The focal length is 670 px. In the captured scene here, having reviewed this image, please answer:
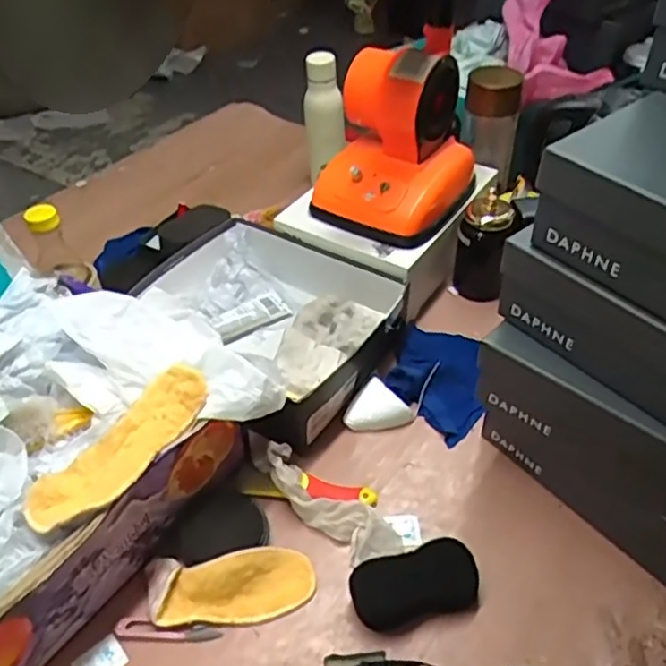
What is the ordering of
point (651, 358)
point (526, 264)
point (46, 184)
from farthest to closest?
point (46, 184) > point (526, 264) > point (651, 358)

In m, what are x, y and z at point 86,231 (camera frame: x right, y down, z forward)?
(-0.459, -0.189, 1.252)

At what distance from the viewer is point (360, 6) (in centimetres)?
68.8

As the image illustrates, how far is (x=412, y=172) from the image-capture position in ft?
3.043

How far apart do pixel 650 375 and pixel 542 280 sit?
12.4 cm

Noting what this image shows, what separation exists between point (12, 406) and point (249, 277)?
15.94 inches

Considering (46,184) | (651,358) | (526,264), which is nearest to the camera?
(651,358)

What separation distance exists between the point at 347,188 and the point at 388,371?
0.838 feet

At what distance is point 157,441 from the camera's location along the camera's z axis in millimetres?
640

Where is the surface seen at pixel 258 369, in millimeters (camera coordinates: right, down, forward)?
(-77, 37, 692)

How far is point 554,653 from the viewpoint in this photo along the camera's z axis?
0.636m

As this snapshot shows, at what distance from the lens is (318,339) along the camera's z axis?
2.949 ft

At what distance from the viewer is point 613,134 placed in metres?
0.613

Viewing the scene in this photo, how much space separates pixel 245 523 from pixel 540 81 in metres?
0.831

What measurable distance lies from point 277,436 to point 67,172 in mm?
1957

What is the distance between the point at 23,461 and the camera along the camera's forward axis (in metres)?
0.628

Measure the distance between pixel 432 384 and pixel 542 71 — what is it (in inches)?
21.83

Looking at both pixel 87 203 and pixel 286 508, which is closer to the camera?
pixel 286 508

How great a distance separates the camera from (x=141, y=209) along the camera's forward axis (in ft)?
4.174

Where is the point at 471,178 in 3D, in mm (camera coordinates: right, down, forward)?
(207, -231, 1009)

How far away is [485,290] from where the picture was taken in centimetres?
98.9

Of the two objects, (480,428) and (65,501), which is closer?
(65,501)

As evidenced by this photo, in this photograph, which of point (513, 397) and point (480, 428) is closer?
point (513, 397)
